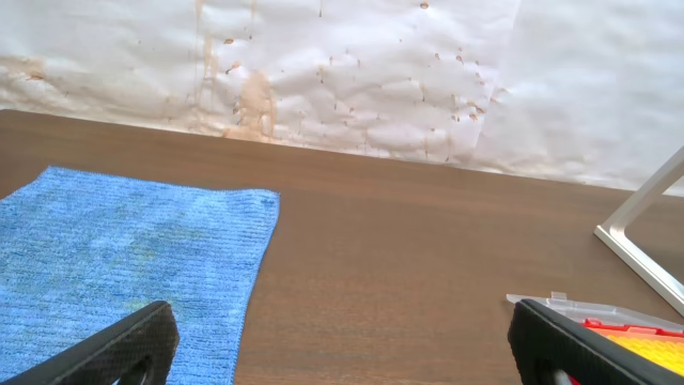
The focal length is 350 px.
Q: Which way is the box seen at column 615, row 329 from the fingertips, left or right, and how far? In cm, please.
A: Right: 20.5cm
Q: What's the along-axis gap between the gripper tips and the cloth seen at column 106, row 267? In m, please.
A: 0.167m
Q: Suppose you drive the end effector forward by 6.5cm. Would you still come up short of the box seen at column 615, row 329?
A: Yes
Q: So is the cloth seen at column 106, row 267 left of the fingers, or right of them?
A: Left
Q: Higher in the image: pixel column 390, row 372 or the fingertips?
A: The fingertips
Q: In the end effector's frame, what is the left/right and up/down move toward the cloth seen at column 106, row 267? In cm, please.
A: Left: 22.1cm; down: 12.7cm
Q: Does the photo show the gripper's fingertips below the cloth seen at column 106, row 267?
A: Yes
